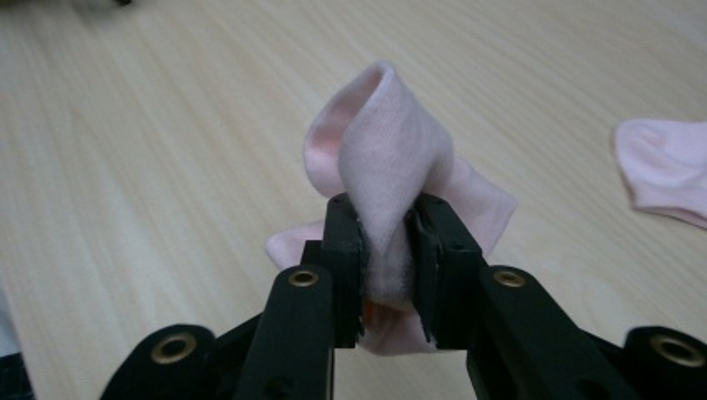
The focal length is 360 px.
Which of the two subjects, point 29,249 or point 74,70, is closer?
point 29,249

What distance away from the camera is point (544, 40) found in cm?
28.2

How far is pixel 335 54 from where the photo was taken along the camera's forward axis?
271mm

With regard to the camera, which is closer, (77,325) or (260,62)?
(77,325)

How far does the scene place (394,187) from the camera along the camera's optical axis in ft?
0.262

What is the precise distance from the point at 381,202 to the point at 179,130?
20.4 centimetres

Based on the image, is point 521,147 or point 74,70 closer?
point 521,147

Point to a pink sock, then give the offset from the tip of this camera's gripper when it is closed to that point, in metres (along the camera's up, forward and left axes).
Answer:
(392, 157), offset (0.016, -0.032, 0.000)

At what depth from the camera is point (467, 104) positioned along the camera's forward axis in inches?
9.95

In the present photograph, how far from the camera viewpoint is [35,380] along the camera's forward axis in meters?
0.173

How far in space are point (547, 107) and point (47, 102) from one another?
13.61 inches

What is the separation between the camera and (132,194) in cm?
21.7

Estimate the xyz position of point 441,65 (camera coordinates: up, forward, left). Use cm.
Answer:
(9.9, 26.8, -6.5)

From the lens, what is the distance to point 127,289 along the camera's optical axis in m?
0.192

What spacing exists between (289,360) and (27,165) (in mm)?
263

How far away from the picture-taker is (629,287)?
0.199 metres

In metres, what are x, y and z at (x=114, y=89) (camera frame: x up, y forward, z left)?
(0.078, 0.252, 0.167)

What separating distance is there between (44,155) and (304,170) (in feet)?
0.541
